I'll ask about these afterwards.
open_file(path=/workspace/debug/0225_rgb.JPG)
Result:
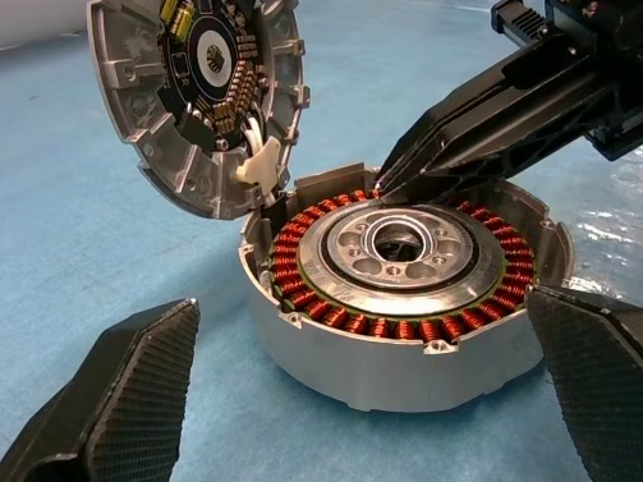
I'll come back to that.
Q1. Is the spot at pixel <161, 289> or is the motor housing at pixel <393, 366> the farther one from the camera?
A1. The spot at pixel <161, 289>

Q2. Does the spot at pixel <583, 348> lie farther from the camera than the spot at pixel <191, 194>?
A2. No

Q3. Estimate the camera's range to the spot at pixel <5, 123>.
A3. About 32.1 centimeters

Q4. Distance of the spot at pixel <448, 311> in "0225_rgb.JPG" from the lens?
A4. About 13.1 centimeters

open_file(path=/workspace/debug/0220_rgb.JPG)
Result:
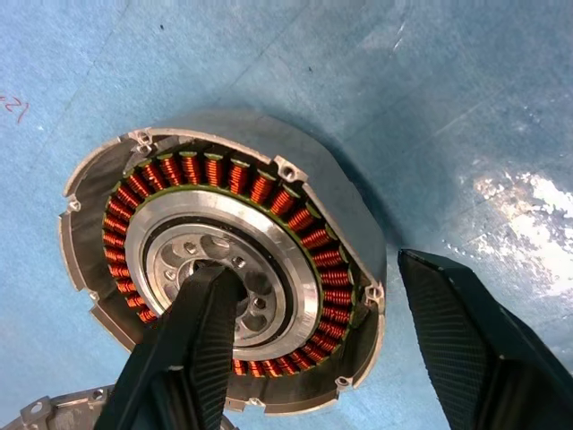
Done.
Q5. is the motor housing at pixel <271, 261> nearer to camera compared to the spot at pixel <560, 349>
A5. Yes

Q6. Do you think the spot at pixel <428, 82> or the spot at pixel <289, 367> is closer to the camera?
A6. The spot at pixel <428, 82>

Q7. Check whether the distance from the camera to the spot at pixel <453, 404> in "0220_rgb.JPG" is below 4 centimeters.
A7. No

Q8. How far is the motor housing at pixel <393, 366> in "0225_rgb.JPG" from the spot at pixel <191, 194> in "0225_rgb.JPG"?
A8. About 6.7 centimeters

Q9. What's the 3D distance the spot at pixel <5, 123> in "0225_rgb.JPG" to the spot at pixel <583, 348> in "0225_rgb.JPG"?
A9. About 35.7 centimeters

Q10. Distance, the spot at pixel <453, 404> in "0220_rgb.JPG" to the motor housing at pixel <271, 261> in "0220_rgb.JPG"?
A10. About 5.3 centimeters

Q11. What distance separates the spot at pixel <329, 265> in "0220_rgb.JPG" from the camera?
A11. About 9.4 centimeters

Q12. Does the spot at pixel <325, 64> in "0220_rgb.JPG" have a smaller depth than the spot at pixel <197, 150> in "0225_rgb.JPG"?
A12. Yes

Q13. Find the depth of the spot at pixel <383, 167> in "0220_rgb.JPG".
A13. About 10.1 centimeters

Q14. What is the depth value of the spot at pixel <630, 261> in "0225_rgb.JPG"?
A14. About 20.2 centimeters

